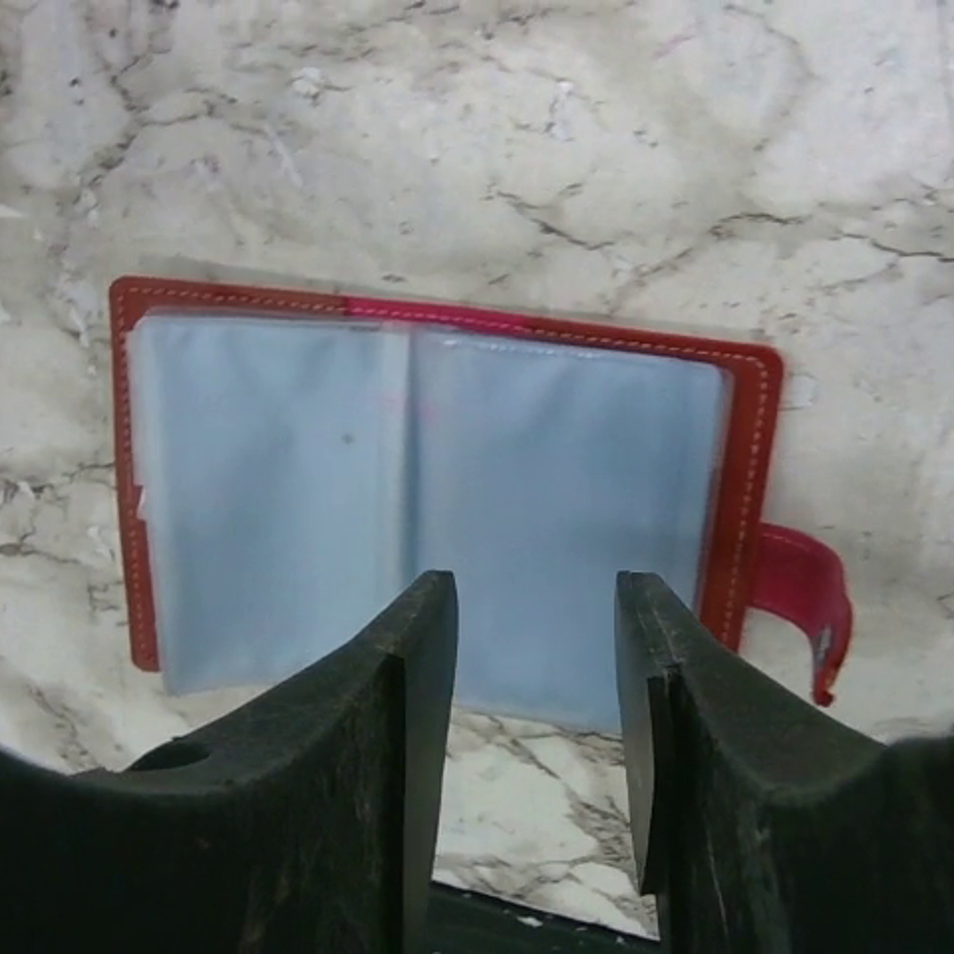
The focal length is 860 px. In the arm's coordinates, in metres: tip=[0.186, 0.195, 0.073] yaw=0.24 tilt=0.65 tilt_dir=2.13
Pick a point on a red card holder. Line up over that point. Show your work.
Red card holder: pixel (772, 567)
Spot straight below the gripper: (596, 505)
Offset right in the picture ≈ 0.041 m
Offset up in the picture ≈ -0.015 m
Picture right, in the arm's axes = (cos(yaw), sin(yaw)) = (cos(0.24), sin(0.24)) = (0.971, 0.238)
Picture up, in the arm's axes = (-sin(yaw), cos(yaw)) = (-0.238, 0.971)
Move = offset right × picture right + offset up × picture up = 0.041 × (0.971, 0.238) + (-0.015) × (-0.238, 0.971) = (0.043, -0.005) m
New position = tip + move = (0.186, 0.195) + (0.043, -0.005) = (0.229, 0.190) m
Length of the move = √(0.043² + (-0.005)²) = 0.043 m
Lined up to begin with (within 0.02 m)? 0.043 ≥ 0.02, so no
